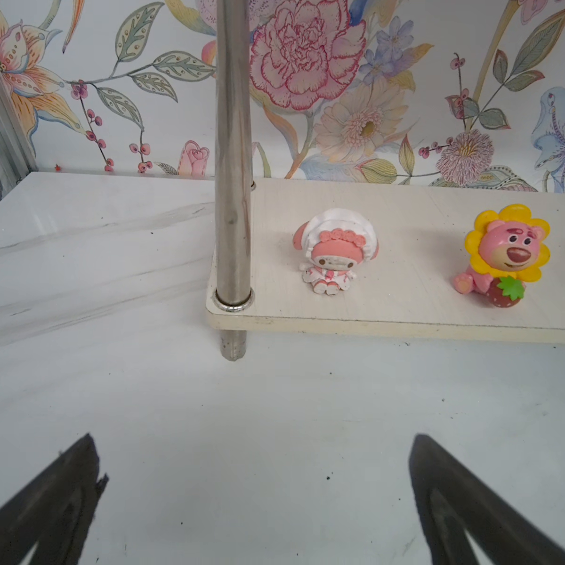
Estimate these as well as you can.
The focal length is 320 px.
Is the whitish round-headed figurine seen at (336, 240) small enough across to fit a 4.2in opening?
Yes.
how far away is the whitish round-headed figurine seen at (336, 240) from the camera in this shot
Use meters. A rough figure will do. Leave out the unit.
0.21
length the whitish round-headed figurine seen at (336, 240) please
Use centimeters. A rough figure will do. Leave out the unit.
6
